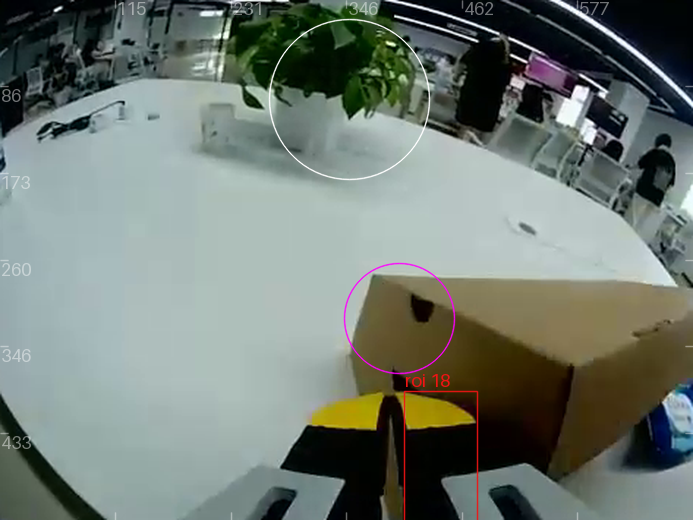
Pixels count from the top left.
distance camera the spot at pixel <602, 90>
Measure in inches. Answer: 164.5
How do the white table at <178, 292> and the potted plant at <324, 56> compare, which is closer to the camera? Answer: white table
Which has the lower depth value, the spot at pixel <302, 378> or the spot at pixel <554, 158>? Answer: spot at pixel <302, 378>
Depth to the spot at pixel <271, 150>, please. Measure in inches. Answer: 22.3
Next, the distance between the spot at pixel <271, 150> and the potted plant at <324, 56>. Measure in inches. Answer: 8.3
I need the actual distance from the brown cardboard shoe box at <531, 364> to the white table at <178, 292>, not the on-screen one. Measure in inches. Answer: 11.5
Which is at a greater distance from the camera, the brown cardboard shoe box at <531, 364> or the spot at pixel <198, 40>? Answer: spot at pixel <198, 40>
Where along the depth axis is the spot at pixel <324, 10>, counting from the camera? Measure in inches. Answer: 15.0
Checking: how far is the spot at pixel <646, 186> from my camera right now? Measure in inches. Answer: 81.4
